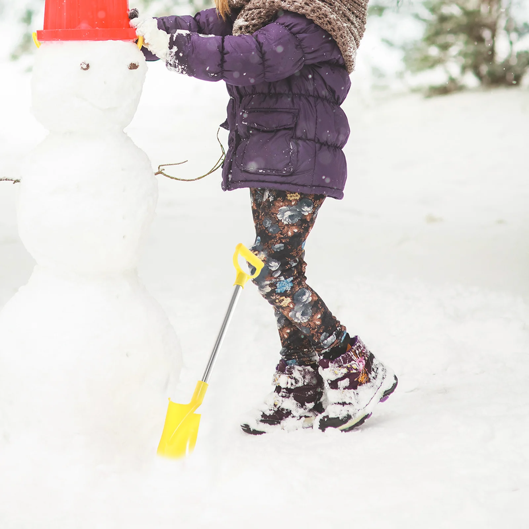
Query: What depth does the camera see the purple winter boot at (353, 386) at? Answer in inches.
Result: about 94.4 in
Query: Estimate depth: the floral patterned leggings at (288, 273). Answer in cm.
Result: about 235.3 cm
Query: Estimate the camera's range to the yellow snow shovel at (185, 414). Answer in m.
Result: about 2.061 m
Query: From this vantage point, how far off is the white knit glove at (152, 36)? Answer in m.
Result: about 1.997 m
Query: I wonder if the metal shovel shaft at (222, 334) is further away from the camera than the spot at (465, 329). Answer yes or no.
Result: no
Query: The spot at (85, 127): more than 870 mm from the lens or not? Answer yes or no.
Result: yes
